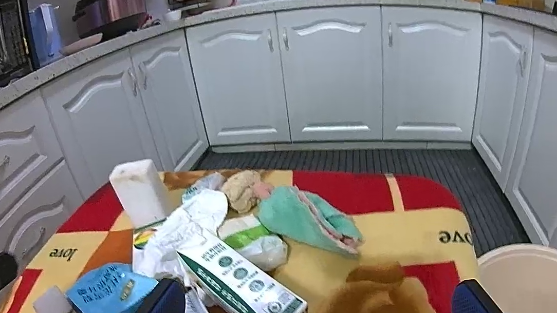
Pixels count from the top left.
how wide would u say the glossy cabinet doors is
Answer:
Around 0.45 metres.
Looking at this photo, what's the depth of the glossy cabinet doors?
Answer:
Around 1.37 metres.
